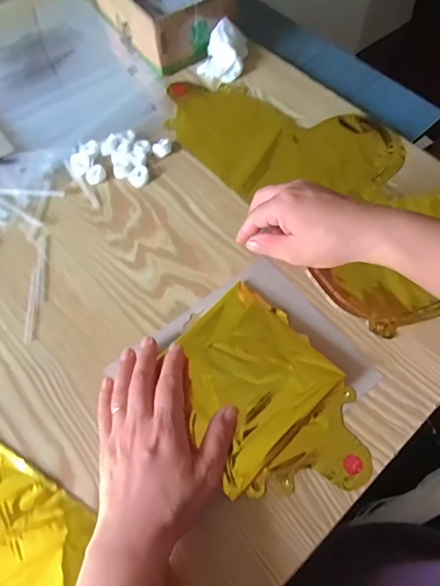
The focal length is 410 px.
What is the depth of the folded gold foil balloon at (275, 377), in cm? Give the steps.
Edge pixels: (240, 282), (240, 496)
True size ≈ 18.4 cm
Apparent size = 496 - 282 = 214 px
Depth = focal length * true size / apparent size = 410 * 18.4 / 214 = 35.3 cm
